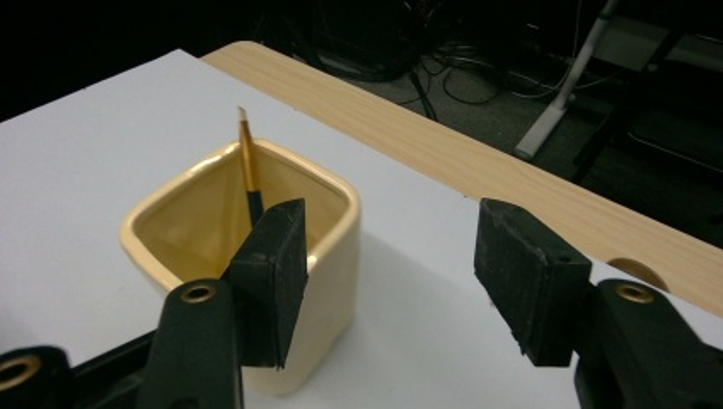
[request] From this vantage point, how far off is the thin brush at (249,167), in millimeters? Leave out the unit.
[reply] 187
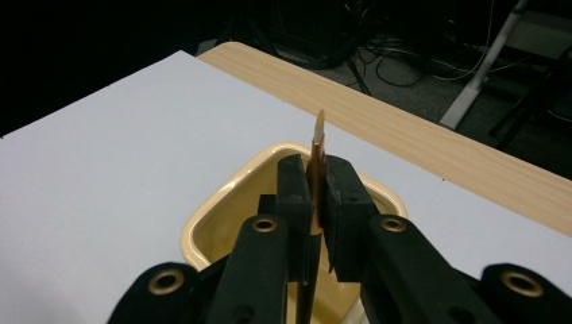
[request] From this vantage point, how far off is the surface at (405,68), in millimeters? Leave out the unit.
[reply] 1567
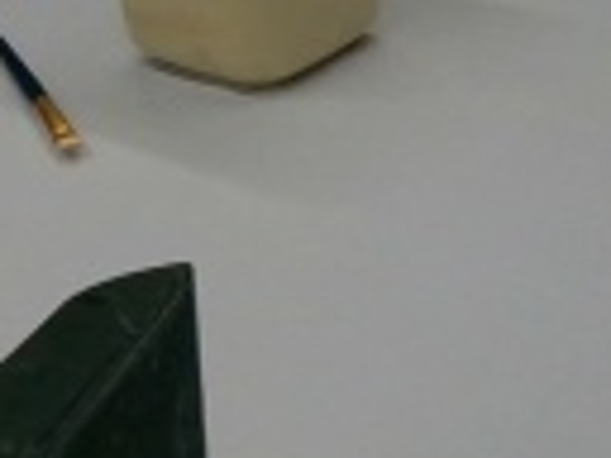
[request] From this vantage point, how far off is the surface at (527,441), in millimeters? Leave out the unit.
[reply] 230
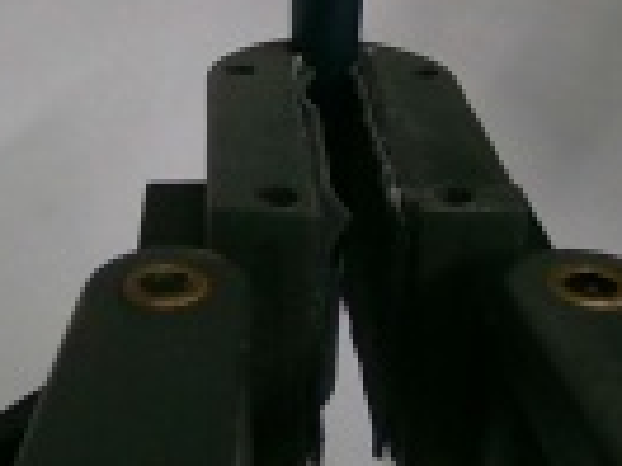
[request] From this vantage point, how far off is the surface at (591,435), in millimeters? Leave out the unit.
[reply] 62
